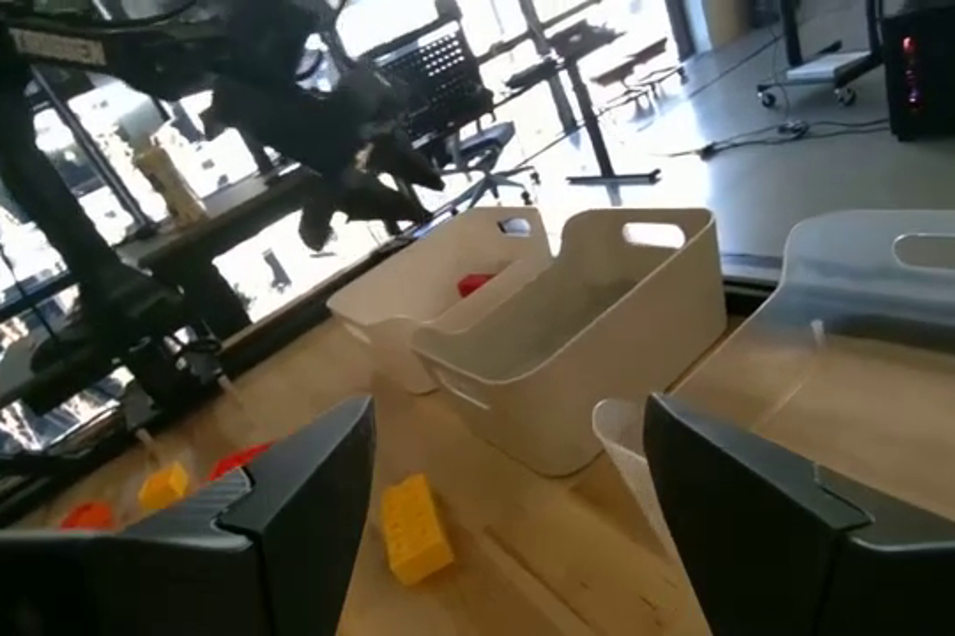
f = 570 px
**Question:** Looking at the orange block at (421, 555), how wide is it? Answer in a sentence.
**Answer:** The true width of the orange block at (421, 555) is 3.5 centimeters.

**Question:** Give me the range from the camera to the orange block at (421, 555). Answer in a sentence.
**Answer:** The camera's distance to the orange block at (421, 555) comes out to 31.3 centimeters.

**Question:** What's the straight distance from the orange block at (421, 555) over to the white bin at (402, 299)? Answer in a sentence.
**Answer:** Measured point to point, the orange block at (421, 555) and the white bin at (402, 299) are 32.2 centimeters apart.

